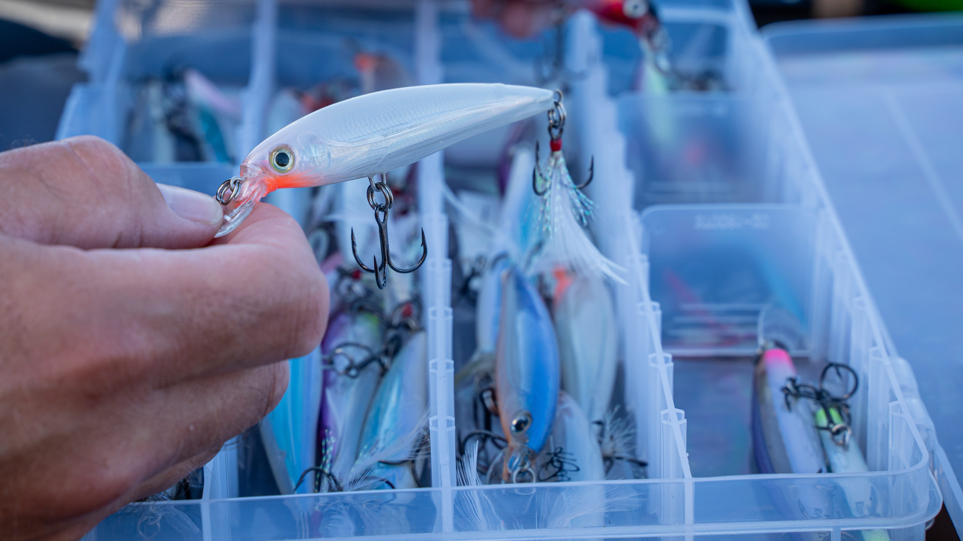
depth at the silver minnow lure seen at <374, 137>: 30.3 cm
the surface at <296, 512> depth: 31.3 cm
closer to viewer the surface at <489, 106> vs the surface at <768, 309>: The surface at <489, 106>
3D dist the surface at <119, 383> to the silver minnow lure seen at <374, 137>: 7.9 cm
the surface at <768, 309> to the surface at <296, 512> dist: 16.1 cm
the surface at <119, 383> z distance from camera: 26.3 cm
